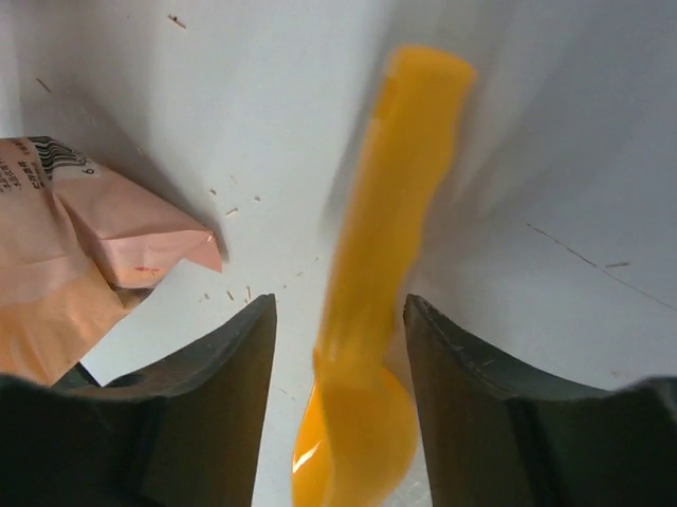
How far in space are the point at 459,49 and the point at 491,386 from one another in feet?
0.337

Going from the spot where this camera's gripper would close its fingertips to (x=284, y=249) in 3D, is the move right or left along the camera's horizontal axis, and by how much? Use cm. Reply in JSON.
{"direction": "left", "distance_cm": 2.7}

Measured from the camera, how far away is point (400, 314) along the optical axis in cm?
17.3

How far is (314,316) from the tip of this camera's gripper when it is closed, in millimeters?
59

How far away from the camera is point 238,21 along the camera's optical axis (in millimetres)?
168

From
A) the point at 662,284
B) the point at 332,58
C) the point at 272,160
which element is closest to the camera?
the point at 662,284

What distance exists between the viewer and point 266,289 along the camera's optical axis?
0.726 feet

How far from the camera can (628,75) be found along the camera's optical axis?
106 mm

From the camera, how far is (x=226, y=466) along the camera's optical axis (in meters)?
0.089

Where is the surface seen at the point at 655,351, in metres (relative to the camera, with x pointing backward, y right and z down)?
(-0.126, 0.096, 0.029)

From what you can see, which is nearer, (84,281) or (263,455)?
(84,281)

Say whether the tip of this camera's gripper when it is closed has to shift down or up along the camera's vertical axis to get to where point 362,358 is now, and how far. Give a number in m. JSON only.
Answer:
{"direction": "down", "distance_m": 0.025}

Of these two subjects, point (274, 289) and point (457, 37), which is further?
point (274, 289)

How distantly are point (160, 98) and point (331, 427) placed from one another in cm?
18.3

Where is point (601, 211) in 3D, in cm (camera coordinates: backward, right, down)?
(-12.0, 7.6, -1.3)

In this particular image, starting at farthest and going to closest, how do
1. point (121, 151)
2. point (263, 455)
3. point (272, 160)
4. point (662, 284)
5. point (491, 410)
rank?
point (263, 455) → point (121, 151) → point (272, 160) → point (662, 284) → point (491, 410)

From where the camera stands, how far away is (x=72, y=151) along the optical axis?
0.751ft

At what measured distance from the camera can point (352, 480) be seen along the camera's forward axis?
7.02 inches

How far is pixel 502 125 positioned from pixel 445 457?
0.315 ft

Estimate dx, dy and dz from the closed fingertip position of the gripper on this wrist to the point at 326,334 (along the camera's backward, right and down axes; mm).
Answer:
(-19, -6, 15)

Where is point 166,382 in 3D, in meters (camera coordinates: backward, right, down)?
(-0.072, -0.031, 0.022)

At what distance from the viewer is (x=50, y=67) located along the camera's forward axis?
0.867 ft

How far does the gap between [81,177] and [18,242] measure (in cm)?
4.5

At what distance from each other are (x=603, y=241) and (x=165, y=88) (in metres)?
0.205

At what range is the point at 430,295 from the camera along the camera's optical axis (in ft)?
0.539

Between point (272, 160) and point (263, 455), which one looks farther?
point (263, 455)

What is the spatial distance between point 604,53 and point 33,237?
0.248 meters
